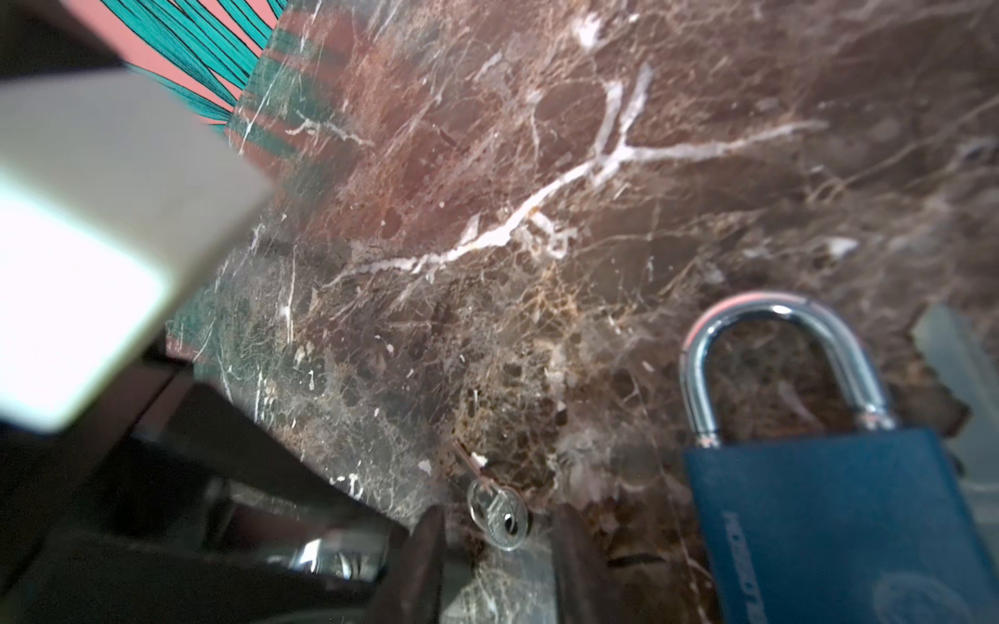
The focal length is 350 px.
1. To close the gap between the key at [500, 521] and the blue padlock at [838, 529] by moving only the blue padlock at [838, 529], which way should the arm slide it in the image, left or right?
left
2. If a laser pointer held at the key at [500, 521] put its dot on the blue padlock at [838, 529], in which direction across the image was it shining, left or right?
right
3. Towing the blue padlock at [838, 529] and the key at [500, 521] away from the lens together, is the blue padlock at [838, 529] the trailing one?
yes
